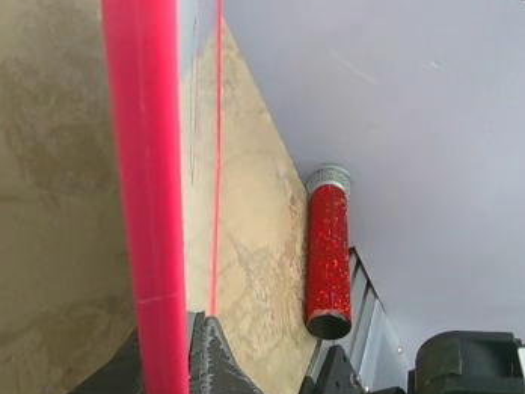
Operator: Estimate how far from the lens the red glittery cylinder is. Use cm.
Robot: 55.6 centimetres
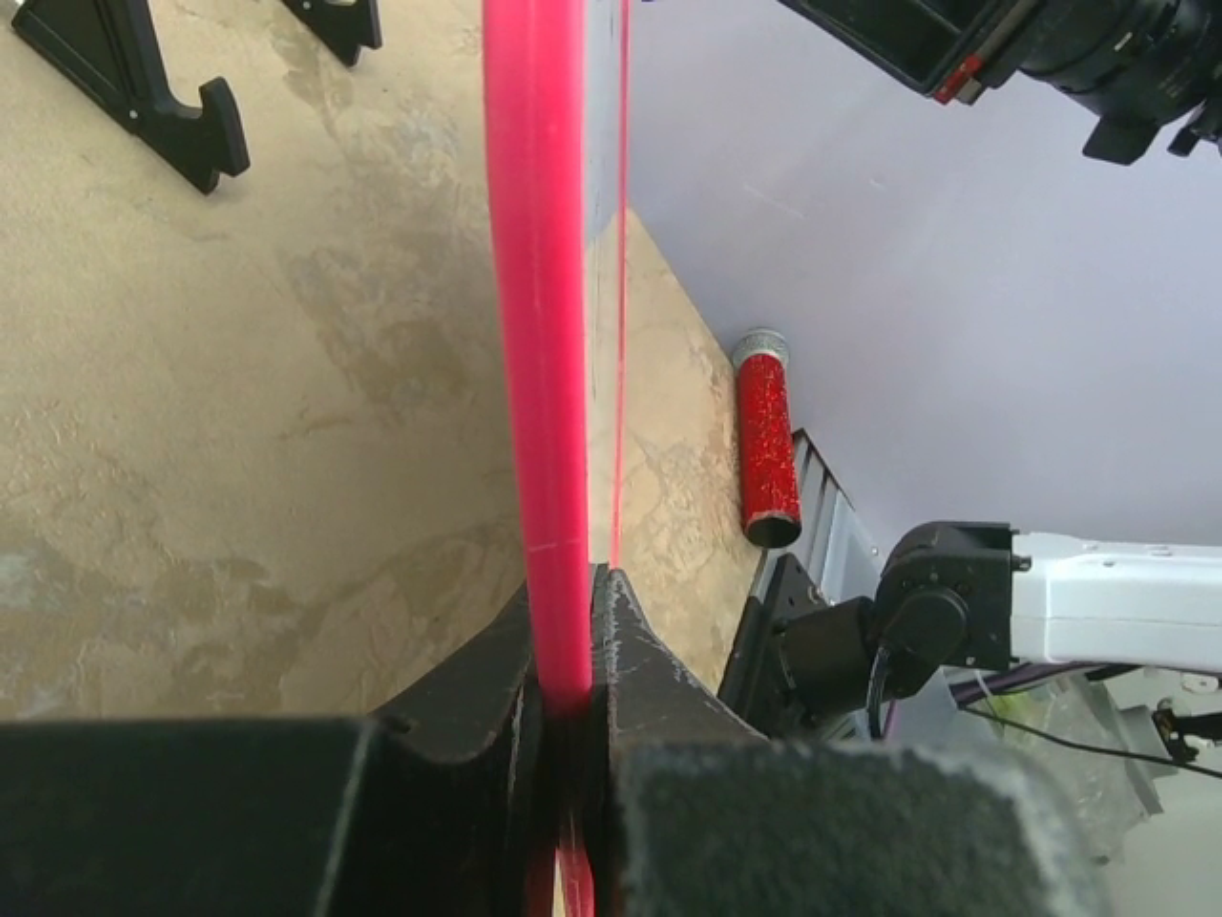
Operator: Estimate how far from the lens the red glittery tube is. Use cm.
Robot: 64.4 centimetres
